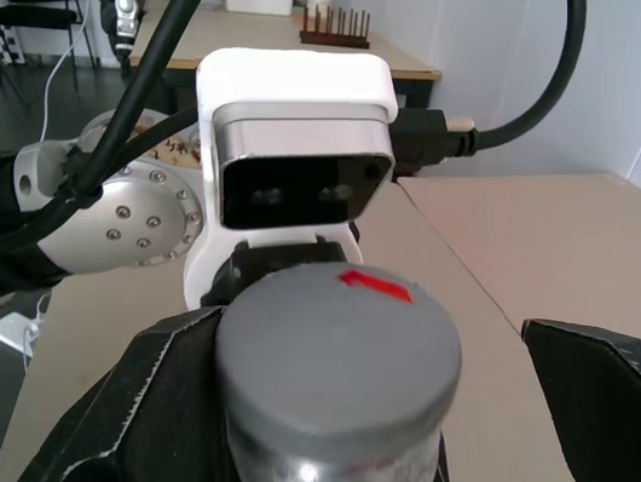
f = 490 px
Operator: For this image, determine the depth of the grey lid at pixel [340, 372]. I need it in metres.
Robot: 0.081 metres
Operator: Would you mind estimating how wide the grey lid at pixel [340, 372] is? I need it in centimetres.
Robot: 4.3 centimetres
